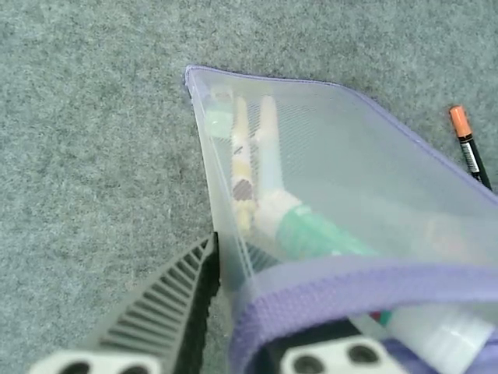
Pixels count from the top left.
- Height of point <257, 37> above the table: 0.000 m
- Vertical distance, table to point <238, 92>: 0.026 m
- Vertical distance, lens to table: 0.264 m
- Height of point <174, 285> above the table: 0.160 m
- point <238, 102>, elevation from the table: 0.030 m
